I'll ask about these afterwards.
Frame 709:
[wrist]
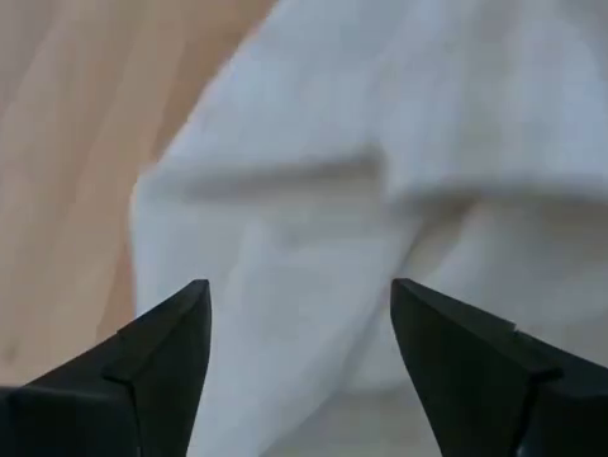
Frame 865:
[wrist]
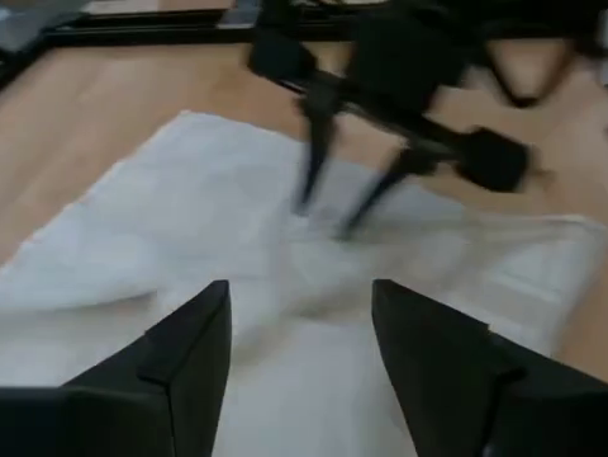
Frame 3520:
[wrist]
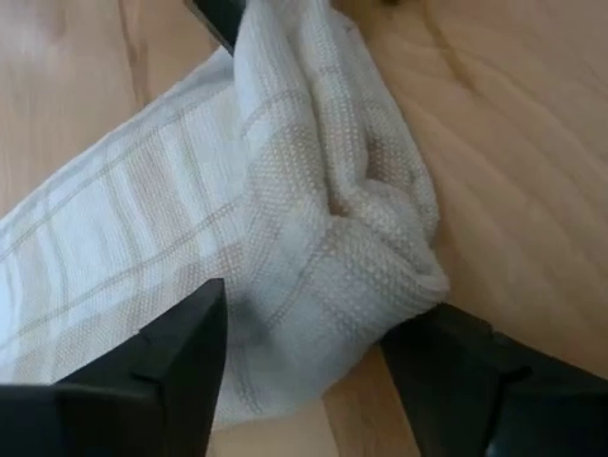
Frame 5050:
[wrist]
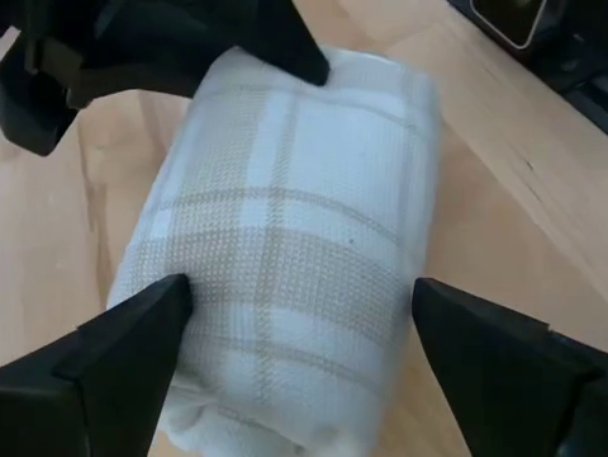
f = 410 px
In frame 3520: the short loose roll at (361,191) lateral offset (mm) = 12 right
